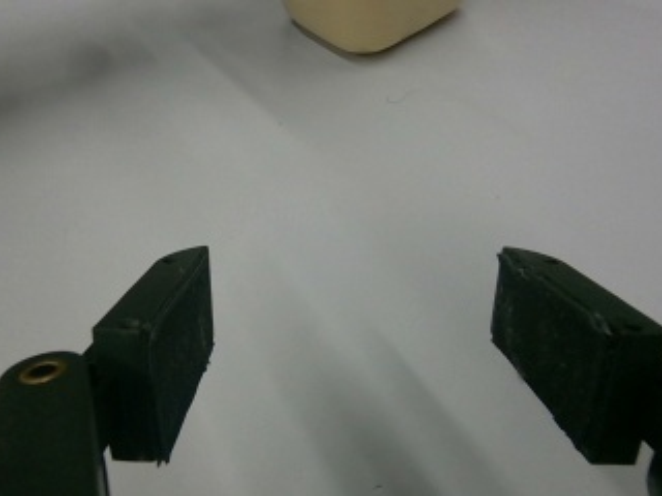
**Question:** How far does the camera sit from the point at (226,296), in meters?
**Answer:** Somewhere near 0.160 meters.

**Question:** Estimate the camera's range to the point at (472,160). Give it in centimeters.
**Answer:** The camera is 18.1 centimeters from the point at (472,160).

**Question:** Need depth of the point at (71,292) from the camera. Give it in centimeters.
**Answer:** Depth: 17.0 centimeters.

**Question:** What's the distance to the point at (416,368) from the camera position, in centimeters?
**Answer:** Close to 13.5 centimeters.

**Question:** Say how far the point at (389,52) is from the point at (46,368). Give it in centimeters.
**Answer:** Around 21.9 centimeters, point to point.

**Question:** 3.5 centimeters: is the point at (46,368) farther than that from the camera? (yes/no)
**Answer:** Yes

